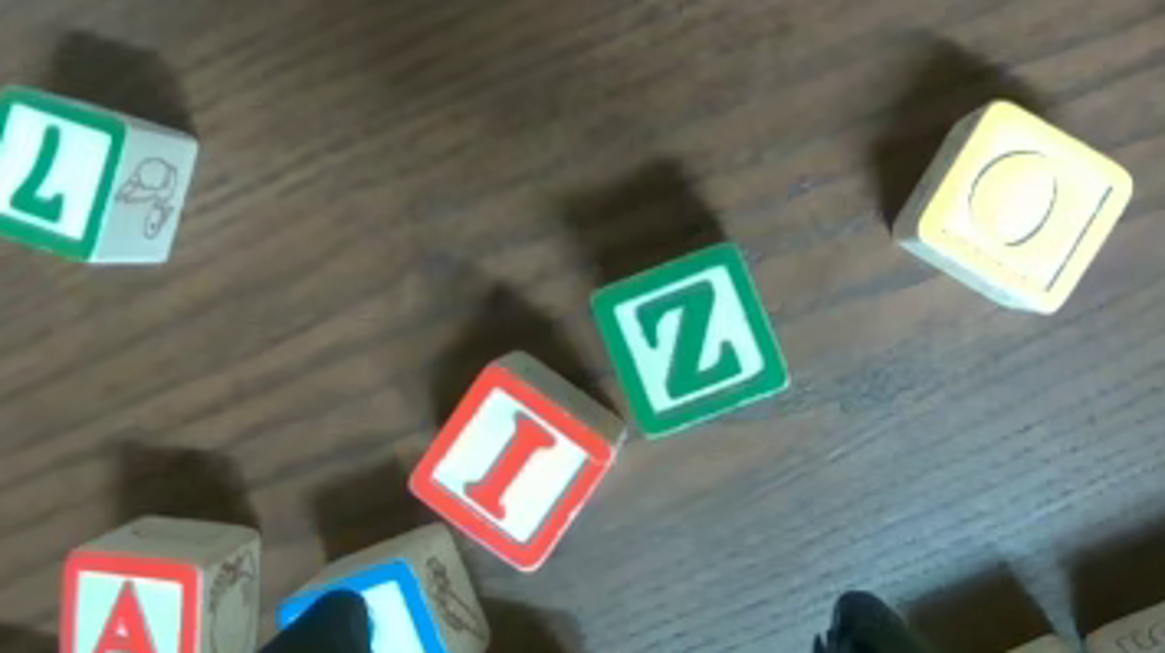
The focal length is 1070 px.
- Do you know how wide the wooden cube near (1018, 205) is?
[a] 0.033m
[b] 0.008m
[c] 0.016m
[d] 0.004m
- a
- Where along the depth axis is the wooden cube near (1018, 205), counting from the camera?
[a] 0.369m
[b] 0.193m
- b
